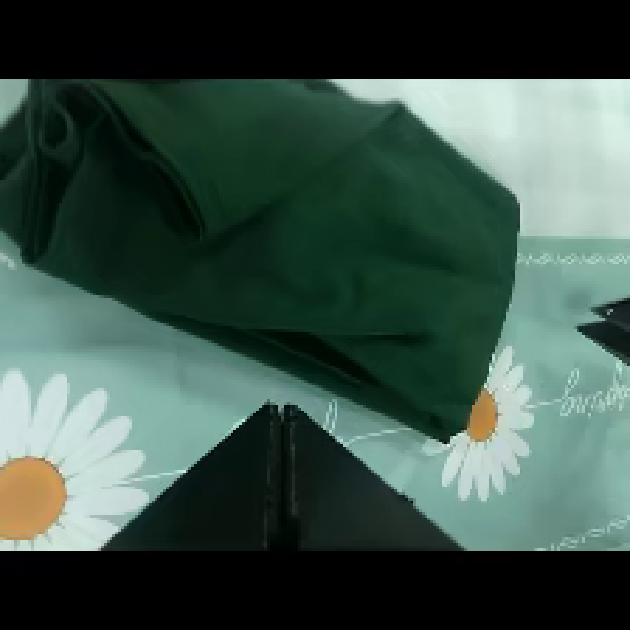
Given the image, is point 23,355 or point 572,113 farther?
point 572,113

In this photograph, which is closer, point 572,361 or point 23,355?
point 23,355

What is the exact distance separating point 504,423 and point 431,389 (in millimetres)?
81

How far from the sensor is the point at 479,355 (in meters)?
0.477

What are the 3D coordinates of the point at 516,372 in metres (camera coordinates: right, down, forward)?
(0.167, 0.035, 0.507)

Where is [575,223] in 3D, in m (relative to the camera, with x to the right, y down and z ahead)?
(0.235, -0.086, 0.565)

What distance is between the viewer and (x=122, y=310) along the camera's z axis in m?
0.342

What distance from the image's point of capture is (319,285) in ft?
1.311

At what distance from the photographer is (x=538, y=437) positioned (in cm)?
51.6

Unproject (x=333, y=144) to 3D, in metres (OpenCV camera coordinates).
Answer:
(0.024, -0.110, 0.410)

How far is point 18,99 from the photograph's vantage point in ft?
1.051

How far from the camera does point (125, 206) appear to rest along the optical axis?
33.3 cm

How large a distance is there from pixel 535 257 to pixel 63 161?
1.208 feet

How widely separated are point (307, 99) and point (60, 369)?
213 millimetres

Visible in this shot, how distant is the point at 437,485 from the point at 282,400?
137 millimetres

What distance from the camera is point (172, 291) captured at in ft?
1.149

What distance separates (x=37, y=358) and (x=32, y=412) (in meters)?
0.025

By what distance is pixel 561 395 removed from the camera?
1.759 ft

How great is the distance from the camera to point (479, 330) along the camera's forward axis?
480 mm

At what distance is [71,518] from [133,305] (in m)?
0.107
